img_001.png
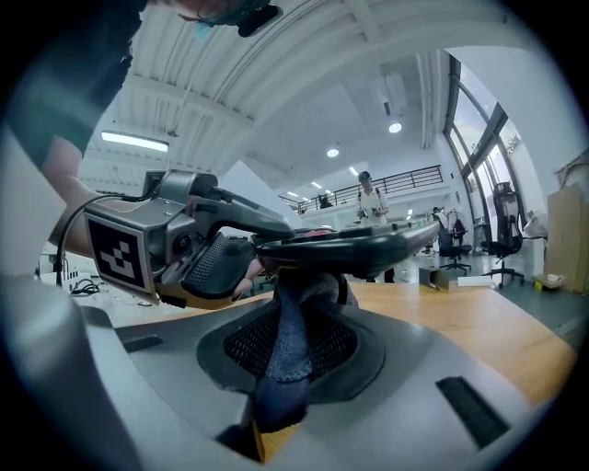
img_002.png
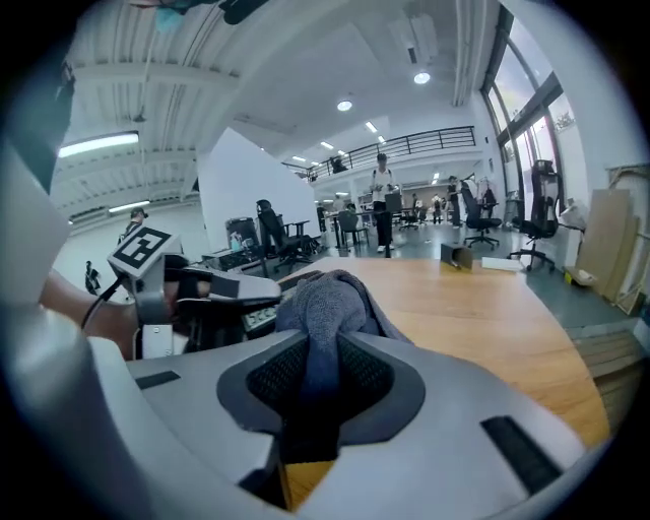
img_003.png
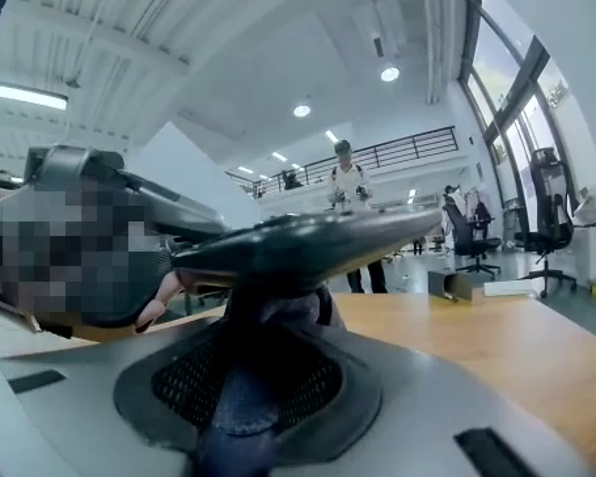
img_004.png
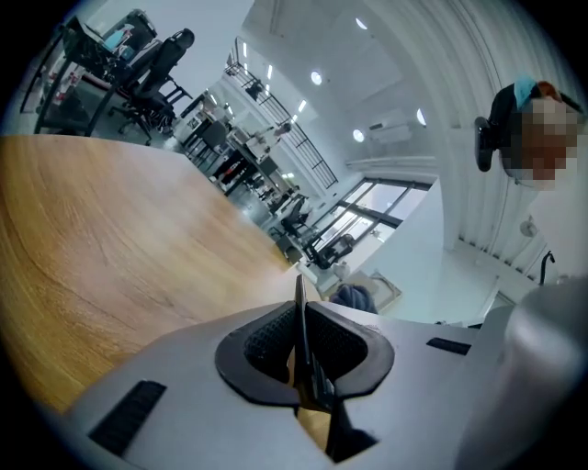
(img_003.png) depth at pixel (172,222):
11cm.
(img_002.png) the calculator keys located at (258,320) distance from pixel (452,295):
50cm.
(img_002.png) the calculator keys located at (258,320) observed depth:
14cm.
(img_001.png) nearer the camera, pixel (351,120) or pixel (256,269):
Pixel (256,269).
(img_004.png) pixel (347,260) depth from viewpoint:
371cm.
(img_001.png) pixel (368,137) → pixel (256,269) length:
749cm.
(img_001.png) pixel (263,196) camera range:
436cm.
